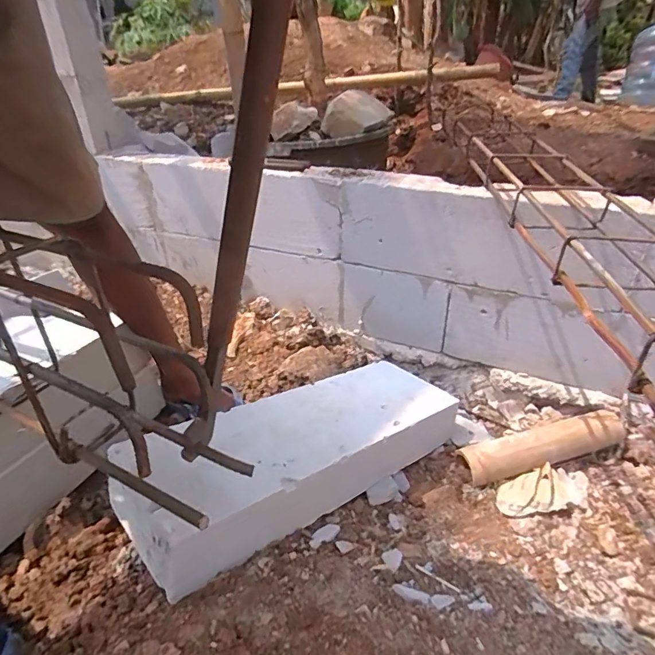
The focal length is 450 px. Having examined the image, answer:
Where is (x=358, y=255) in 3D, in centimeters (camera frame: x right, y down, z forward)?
(7.4, -17.3, 107.3)

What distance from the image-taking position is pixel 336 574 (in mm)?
563

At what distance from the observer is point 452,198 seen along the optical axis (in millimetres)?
919

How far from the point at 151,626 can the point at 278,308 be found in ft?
2.799

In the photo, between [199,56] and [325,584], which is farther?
[199,56]

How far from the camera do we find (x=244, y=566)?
556 millimetres

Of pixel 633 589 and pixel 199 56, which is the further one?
pixel 199 56

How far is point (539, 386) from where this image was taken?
102.6 centimetres

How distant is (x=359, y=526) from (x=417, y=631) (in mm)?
201

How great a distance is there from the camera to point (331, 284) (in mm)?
1148

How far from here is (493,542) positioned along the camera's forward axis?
726 mm

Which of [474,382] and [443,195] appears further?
[474,382]

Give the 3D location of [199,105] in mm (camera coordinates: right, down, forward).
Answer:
(-584, -1009, 2038)

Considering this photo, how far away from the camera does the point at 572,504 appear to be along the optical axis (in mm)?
794

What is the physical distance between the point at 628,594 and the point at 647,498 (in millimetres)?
221

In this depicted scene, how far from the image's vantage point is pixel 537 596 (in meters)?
0.627

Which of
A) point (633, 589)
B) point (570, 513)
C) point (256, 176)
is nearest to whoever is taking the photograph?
point (256, 176)

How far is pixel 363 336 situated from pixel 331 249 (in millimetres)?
248

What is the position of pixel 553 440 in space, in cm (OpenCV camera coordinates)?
(43.2, 21.7, 85.7)

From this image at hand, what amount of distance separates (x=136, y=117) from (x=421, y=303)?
1.703 metres

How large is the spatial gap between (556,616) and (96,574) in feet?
1.997

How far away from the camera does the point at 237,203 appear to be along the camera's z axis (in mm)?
375

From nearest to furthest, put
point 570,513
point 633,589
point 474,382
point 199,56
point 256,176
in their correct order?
point 256,176 < point 633,589 < point 570,513 < point 474,382 < point 199,56
